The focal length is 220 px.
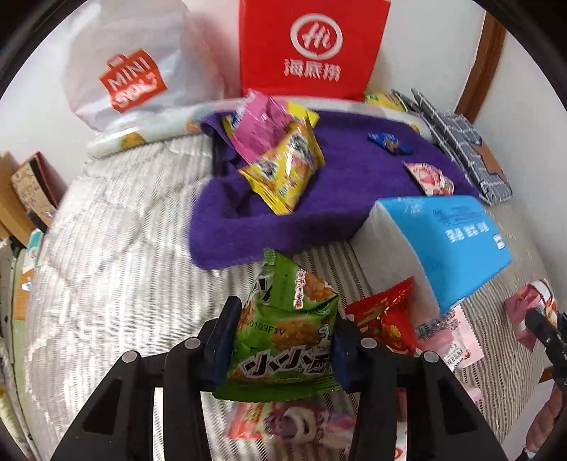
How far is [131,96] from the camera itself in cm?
20.3

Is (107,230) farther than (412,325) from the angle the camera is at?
Yes

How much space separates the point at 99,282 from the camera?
0.141m

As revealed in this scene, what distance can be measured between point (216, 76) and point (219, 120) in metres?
0.125

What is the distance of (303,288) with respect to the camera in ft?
0.280

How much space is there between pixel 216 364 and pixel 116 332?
0.118m

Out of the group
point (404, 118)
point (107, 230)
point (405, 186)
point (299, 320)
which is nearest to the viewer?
point (299, 320)

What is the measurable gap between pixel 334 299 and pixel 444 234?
0.099m

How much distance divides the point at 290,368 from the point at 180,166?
0.244 meters

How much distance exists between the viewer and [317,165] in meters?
0.222

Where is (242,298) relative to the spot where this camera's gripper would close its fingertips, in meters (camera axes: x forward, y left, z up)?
(0.017, 0.025, -0.001)

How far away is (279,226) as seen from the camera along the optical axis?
14.2cm

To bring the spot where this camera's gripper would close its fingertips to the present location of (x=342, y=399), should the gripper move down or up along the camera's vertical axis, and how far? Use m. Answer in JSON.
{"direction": "down", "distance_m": 0.062}

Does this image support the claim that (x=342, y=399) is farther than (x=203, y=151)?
No

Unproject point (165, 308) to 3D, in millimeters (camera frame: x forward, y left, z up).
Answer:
(138, 82, -45)

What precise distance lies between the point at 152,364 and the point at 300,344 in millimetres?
59

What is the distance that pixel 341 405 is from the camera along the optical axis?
0.107m

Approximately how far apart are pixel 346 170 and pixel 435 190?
123 mm

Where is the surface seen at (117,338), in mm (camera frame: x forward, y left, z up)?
(119, 120, -68)

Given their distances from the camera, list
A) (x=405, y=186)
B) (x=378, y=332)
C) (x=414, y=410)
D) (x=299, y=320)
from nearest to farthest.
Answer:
(x=414, y=410) < (x=299, y=320) < (x=378, y=332) < (x=405, y=186)

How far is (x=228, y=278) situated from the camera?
0.156m

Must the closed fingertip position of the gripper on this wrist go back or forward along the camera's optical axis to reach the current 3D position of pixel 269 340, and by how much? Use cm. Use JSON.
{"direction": "back", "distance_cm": 5.2}

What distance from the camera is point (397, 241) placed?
0.122m

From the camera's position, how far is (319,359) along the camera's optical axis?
0.083m

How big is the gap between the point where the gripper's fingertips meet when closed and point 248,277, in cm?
3.6

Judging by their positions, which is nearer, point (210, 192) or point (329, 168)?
point (210, 192)

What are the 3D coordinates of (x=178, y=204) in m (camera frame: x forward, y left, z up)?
(0.195, 0.098, 0.041)
